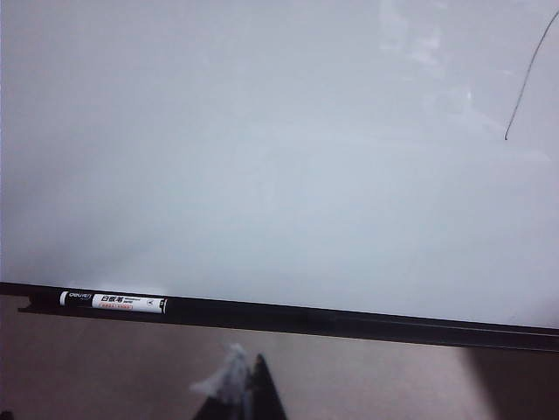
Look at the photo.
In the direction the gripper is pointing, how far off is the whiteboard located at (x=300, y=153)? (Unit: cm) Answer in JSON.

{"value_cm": 29.5}

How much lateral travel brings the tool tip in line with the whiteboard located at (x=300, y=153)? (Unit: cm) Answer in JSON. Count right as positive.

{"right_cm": 1.9}

